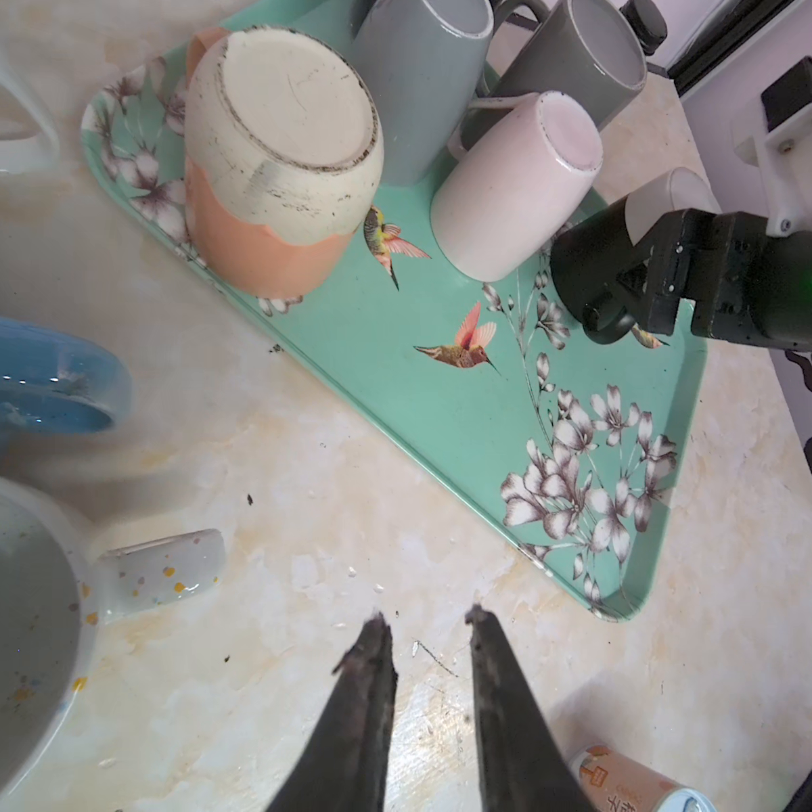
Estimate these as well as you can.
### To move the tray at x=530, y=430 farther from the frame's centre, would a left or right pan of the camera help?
Left

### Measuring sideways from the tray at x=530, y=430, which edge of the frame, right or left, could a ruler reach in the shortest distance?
Right

